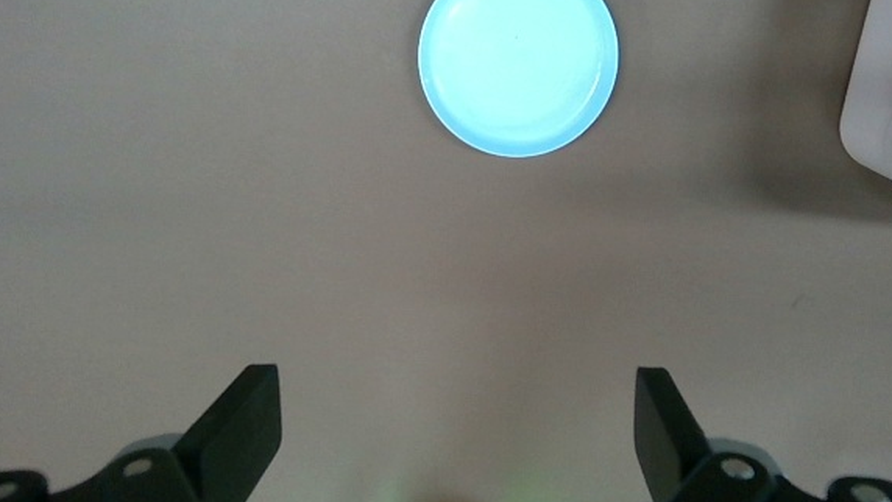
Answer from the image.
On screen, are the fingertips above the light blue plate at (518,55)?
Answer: No
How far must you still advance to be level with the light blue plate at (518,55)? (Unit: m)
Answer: ~0.417 meters
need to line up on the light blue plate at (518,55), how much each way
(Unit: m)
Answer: Right by 0.032 meters and up by 0.137 meters
